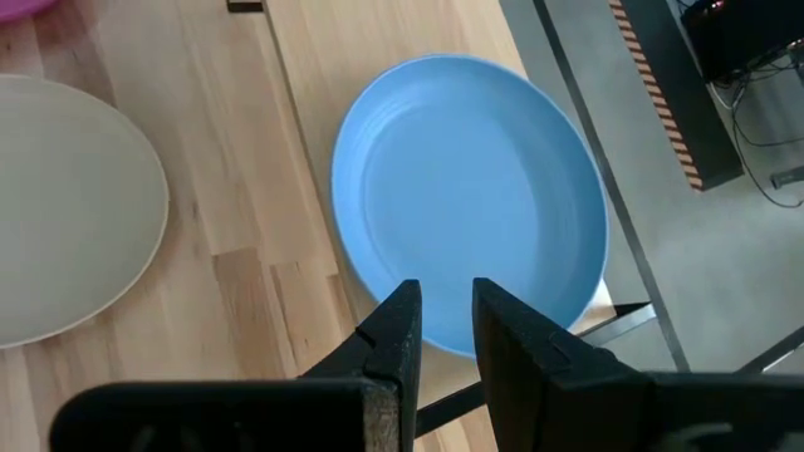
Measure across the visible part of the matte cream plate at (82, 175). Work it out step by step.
True size ≈ 18.5 cm
Edges: (84, 93), (84, 319)
Size in the image = 319 - 93 = 226 px
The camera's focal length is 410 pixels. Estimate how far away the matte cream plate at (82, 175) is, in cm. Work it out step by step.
Depth = focal length * true size / size in the image = 410 * 18.5 / 226 = 33.6 cm
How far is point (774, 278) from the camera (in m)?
2.03
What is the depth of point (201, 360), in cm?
33.1
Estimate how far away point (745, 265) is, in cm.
197.1
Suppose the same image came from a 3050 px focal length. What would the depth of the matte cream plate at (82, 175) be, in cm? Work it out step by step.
Depth = focal length * true size / size in the image = 3050 * 18.5 / 226 = 249.7 cm
